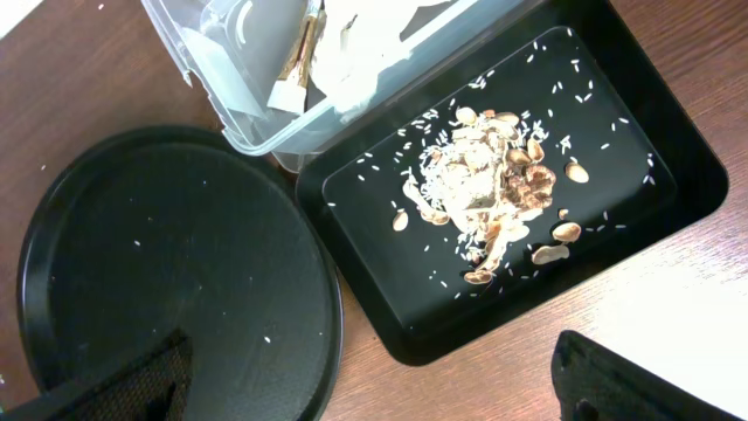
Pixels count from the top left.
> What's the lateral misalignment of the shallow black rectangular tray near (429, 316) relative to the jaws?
That's 0.050m right.
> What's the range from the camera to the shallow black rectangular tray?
Somewhere near 0.333m.
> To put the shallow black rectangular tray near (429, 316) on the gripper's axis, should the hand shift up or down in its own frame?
Move the gripper down.
